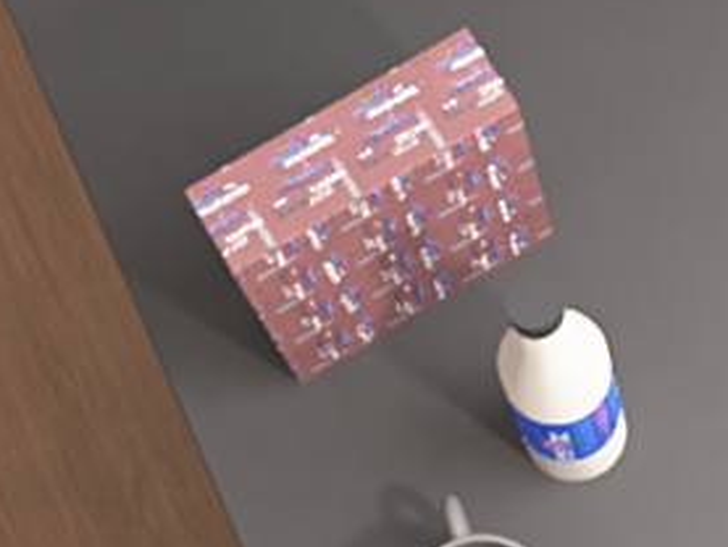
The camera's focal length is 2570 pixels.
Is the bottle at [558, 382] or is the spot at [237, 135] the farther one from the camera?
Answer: spot at [237, 135]
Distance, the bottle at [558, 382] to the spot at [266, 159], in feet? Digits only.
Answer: 0.7
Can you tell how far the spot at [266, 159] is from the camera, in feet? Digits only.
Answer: 4.6
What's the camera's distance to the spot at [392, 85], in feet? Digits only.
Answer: 4.7
